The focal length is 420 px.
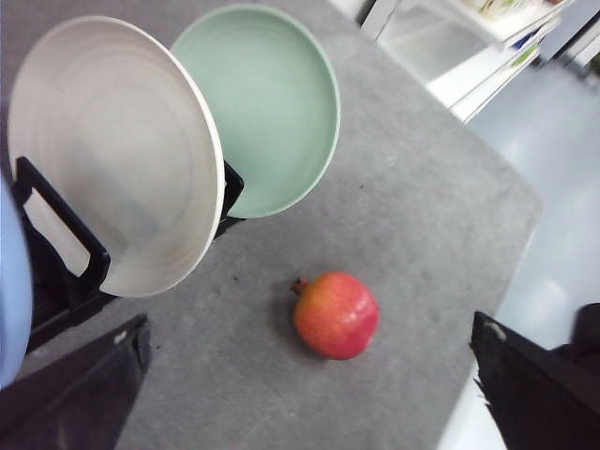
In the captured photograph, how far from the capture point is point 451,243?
0.621 m

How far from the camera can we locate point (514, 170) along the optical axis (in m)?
0.840

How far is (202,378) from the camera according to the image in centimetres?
36.3

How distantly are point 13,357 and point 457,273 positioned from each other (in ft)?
1.689

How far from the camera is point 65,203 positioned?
0.321 metres

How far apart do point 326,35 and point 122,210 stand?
0.610 m

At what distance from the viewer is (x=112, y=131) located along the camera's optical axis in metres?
0.344

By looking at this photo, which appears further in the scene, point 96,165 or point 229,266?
point 229,266

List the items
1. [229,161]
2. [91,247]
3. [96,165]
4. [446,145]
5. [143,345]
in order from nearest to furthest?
[143,345] → [91,247] → [96,165] → [229,161] → [446,145]

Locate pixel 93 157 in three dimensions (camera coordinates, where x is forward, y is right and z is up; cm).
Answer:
(35.6, -18.2, 5.6)

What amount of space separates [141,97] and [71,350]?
0.203 meters

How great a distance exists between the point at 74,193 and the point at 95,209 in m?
0.024

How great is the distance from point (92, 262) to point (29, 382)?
264 mm

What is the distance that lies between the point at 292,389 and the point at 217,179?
0.701 ft

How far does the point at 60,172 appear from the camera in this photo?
36.6 centimetres

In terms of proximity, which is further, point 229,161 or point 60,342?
point 229,161

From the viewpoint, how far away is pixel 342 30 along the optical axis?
86.4 cm

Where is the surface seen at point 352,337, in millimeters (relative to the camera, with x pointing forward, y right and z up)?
(385, 37, -102)

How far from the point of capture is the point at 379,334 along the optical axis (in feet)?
1.553

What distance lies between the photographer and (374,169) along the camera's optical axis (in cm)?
64.1

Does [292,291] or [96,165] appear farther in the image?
[292,291]

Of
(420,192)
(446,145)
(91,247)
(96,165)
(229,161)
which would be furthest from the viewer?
(446,145)

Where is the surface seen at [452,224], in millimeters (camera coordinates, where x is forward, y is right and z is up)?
(648, 213, 0)
